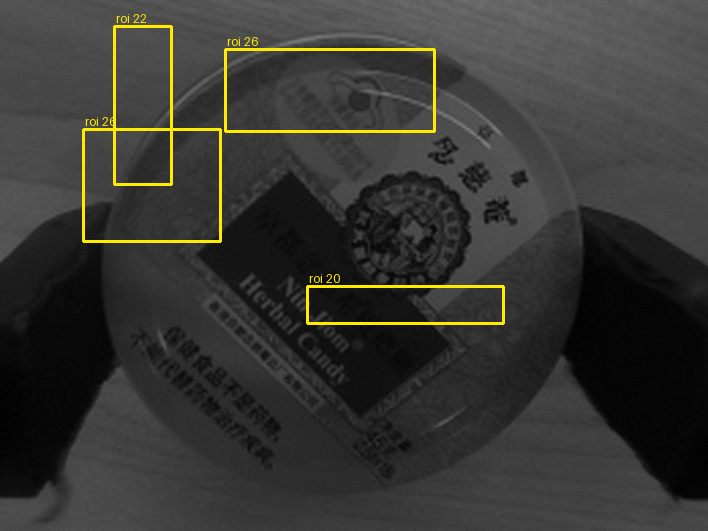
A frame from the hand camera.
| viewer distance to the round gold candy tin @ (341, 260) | 2.8 inches. |
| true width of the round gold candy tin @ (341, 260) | 2.3 inches. |
